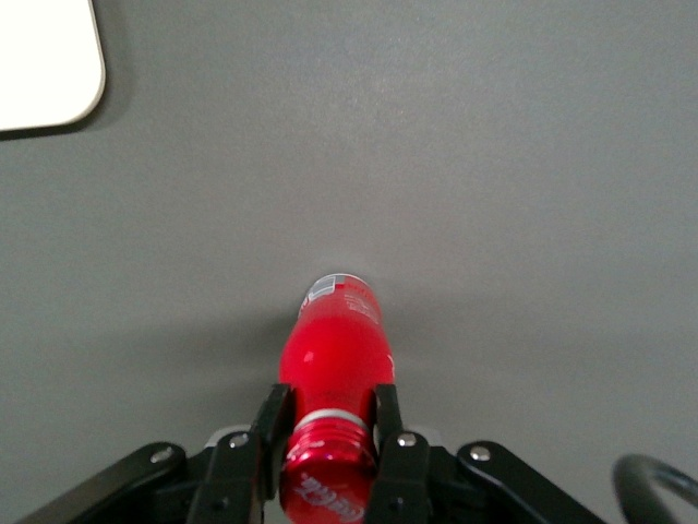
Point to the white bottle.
can't see any white bottle
